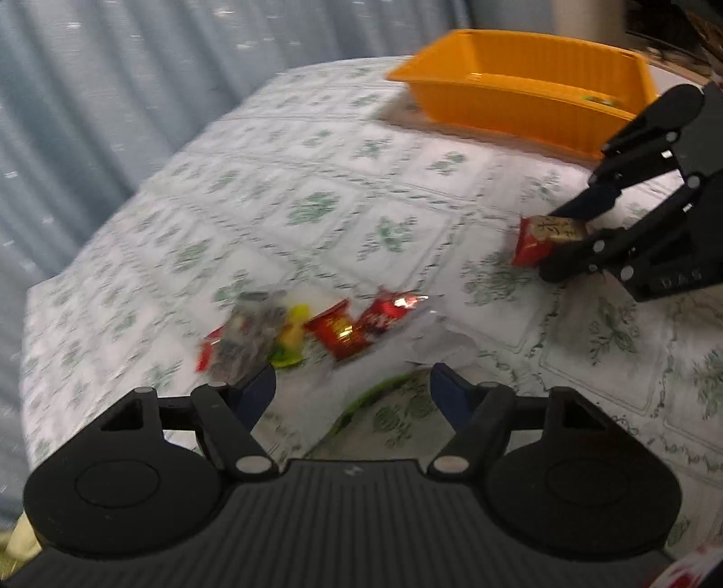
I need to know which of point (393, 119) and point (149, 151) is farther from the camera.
Point (149, 151)
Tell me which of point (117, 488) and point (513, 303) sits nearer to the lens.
Point (117, 488)
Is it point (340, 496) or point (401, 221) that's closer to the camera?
Point (340, 496)
